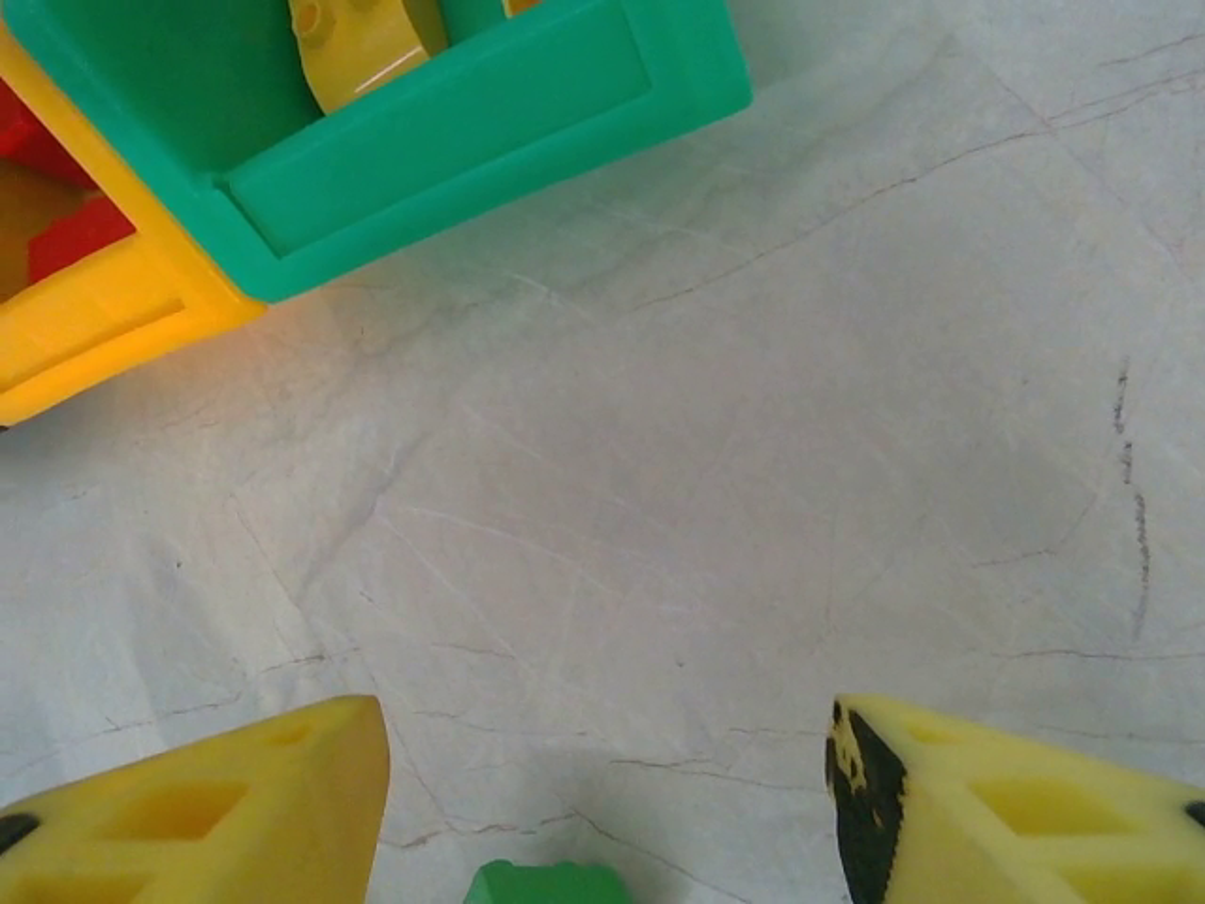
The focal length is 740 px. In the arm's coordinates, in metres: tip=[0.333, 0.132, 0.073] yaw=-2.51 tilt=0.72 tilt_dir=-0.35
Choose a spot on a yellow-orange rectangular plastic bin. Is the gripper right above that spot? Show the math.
Yellow-orange rectangular plastic bin: pixel (144, 296)
Where the gripper would land: (739, 661)
Error right in the picture ≈ -0.135 m
Error up in the picture ≈ 0.086 m
Picture right, in the arm's axes = (cos(yaw), sin(yaw)) = (cos(-2.51), sin(-2.51)) = (-0.807, -0.590)
Picture up, in the arm's axes = (-sin(yaw), cos(yaw)) = (0.590, -0.807)
Move = error right * picture right + error up * picture up = -0.135 * (-0.807, -0.590) + 0.086 * (0.590, -0.807) = (0.160, 0.010) m
New position = tip + move = (0.333, 0.132) + (0.160, 0.010) = (0.493, 0.142) m
Distance to move = sqrt(0.160^2 + 0.010^2) = 0.160 m
Lined up (within 0.02 m)? 0.160 >= 0.02, so no
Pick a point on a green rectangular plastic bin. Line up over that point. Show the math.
Green rectangular plastic bin: pixel (290, 193)
Where the gripper would land: (739, 661)
Error right in the picture ≈ -0.079 m
Error up in the picture ≈ 0.097 m
Picture right, in the arm's axes = (cos(yaw), sin(yaw)) = (cos(-2.51), sin(-2.51)) = (-0.807, -0.590)
Picture up, in the arm's axes = (-sin(yaw), cos(yaw)) = (0.590, -0.807)
Move = error right * picture right + error up * picture up = -0.079 * (-0.807, -0.590) + 0.097 * (0.590, -0.807) = (0.121, -0.032) m
New position = tip + move = (0.333, 0.132) + (0.121, -0.032) = (0.454, 0.100) m
Distance to move = sqrt(0.121^2 + (-0.032)^2) = 0.125 m
Lined up before moving (within 0.02 m)? 0.125 >= 0.02, so no
